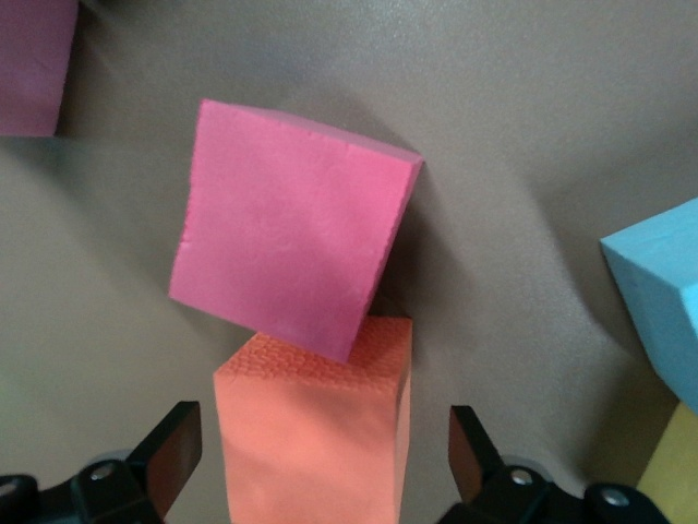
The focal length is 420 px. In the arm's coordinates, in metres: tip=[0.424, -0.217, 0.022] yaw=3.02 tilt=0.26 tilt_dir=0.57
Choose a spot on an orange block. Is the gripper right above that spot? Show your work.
Orange block: pixel (316, 431)
Spot straight below the gripper: (325, 426)
Error right in the image ≈ 0.007 m, ignoring height (the point only appears left of the landing spot because of the viewpoint)
Error up in the image ≈ 0.020 m
Image right, in the arm's axes = (cos(yaw), sin(yaw)) = (cos(3.02), sin(3.02)) = (-0.993, 0.121)
Image up, in the arm's axes = (-sin(yaw), cos(yaw)) = (-0.121, -0.993)
Move = error right × image right + error up × image up = 0.007 × (-0.993, 0.121) + 0.020 × (-0.121, -0.993) = (-0.009, -0.019) m
Target = tip + move = (0.424, -0.217) + (-0.009, -0.019) = (0.415, -0.236) m
Length of the move = √((-0.009)² + (-0.019)²) = 0.021 m
Lined up (within 0.02 m)? 0.021 ≥ 0.02, so no
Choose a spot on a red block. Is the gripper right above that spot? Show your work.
Red block: pixel (289, 257)
Spot straight below the gripper: (325, 426)
Error right in the image ≈ 0.001 m
Error up in the image ≈ 0.076 m
Image right, in the arm's axes = (cos(yaw), sin(yaw)) = (cos(3.02), sin(3.02)) = (-0.993, 0.121)
Image up, in the arm's axes = (-sin(yaw), cos(yaw)) = (-0.121, -0.993)
Move = error right × image right + error up × image up = 0.001 × (-0.993, 0.121) + 0.076 × (-0.121, -0.993) = (-0.010, -0.075) m
Target = tip + move = (0.424, -0.217) + (-0.010, -0.075) = (0.414, -0.292) m
Length of the move = √((-0.010)² + (-0.075)²) = 0.076 m
Lined up (within 0.02 m)? 0.076 ≥ 0.02, so no
